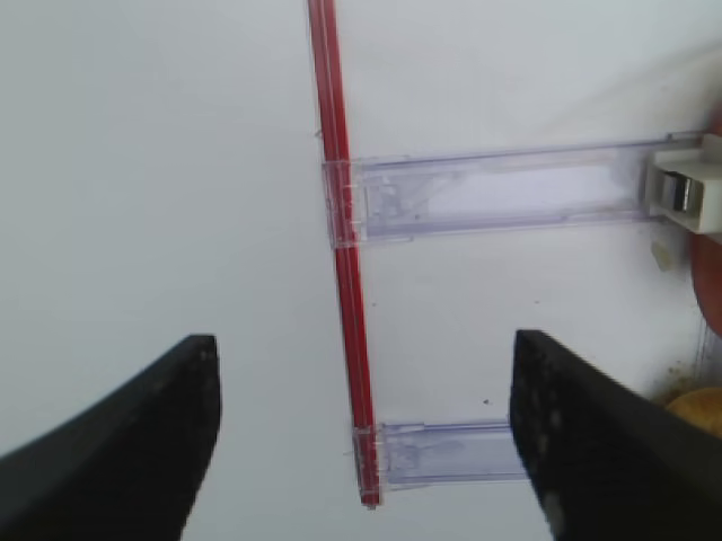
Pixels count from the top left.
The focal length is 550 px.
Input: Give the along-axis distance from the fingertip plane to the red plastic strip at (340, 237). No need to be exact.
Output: 5 inches.
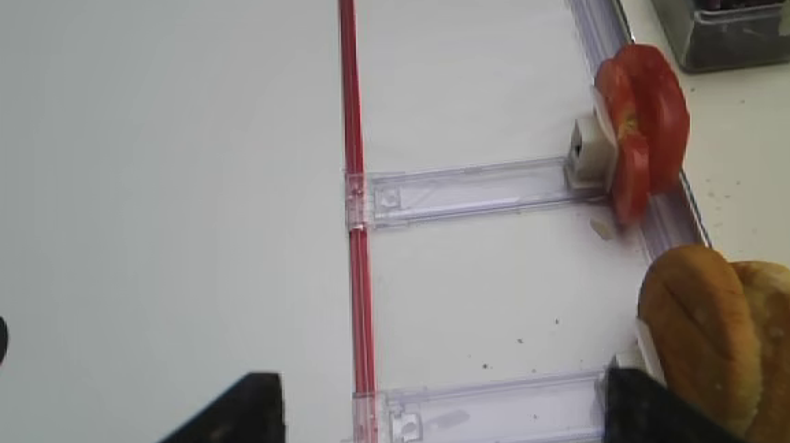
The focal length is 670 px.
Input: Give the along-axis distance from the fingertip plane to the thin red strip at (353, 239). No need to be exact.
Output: 10 inches.
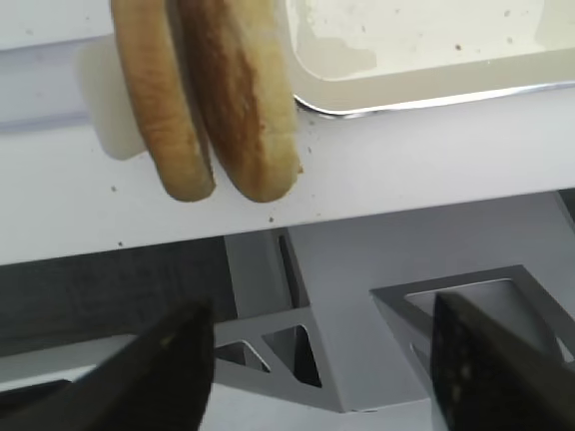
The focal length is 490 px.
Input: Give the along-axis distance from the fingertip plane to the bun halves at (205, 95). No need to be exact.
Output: 3 inches.
